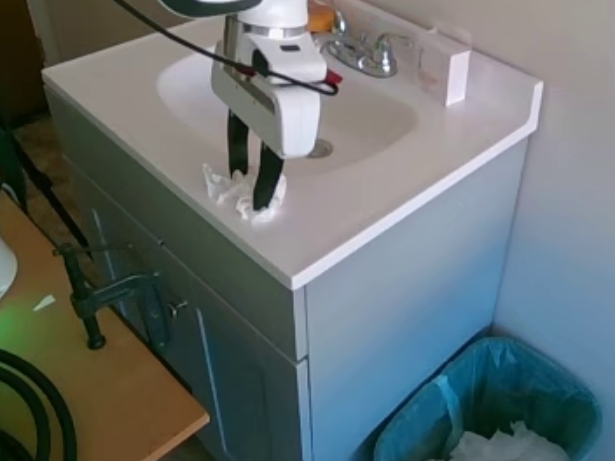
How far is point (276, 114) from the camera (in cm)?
70.9
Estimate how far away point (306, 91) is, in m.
0.70
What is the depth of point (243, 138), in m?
0.83
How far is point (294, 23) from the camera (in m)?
0.71
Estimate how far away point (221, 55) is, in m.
0.81
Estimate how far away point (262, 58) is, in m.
0.69
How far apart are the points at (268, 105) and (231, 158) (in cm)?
13.7
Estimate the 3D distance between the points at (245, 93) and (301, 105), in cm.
10.0
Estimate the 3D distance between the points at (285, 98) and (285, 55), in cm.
4.6
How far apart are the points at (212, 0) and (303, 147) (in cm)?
17.4
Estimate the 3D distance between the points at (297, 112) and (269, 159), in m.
0.09
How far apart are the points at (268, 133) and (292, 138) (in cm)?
4.0
